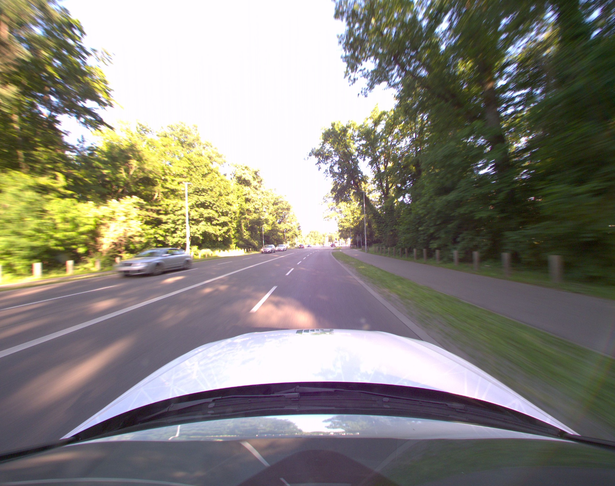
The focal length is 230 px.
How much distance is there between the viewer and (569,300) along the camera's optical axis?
525cm

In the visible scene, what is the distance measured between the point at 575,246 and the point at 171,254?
56.7 ft

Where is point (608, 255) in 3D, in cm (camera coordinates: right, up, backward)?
(824, -38, -640)

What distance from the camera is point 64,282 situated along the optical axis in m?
10.0

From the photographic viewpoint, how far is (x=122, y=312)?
5195mm

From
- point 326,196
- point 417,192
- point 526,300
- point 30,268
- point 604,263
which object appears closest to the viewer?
point 526,300

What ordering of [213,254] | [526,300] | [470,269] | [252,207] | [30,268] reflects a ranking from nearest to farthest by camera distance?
[526,300]
[470,269]
[30,268]
[213,254]
[252,207]

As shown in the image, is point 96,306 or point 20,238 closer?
point 96,306

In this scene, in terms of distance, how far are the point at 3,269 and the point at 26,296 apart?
7.67 meters

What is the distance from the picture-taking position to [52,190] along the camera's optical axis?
54.7 feet

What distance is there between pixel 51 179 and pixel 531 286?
2772cm

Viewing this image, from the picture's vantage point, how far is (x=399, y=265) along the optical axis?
46.1ft

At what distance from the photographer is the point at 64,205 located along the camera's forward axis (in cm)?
1538

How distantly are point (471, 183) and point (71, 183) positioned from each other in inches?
1040

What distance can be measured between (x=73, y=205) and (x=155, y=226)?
1455 cm

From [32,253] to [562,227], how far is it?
22660 mm

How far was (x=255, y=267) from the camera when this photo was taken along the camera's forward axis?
1472cm

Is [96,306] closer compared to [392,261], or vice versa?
[96,306]

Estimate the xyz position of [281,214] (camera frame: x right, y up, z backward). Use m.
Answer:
(-10.34, 8.94, -77.69)

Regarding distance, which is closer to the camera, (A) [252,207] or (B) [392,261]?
(B) [392,261]

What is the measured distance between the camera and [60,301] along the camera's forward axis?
6253 millimetres

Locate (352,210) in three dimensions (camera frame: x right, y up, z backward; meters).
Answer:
(12.99, 9.82, -73.93)

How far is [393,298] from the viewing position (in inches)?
246
